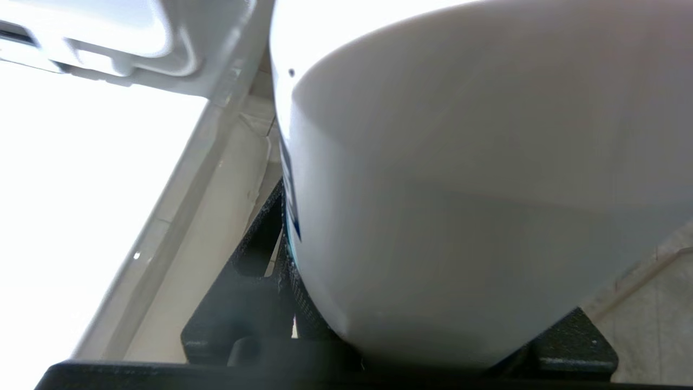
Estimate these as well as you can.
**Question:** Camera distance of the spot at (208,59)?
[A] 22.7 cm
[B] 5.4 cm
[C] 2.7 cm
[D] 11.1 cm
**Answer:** [A] 22.7 cm

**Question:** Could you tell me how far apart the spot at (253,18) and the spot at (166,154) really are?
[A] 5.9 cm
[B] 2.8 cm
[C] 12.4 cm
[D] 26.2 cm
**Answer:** [C] 12.4 cm

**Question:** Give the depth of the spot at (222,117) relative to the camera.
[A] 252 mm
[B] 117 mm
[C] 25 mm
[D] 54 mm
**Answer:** [A] 252 mm

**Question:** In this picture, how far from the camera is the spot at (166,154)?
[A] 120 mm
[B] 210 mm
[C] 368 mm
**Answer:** [B] 210 mm

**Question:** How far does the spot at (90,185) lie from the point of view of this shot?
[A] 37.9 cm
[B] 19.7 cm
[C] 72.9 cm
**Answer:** [B] 19.7 cm

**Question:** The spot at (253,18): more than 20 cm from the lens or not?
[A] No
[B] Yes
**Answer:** [B] Yes

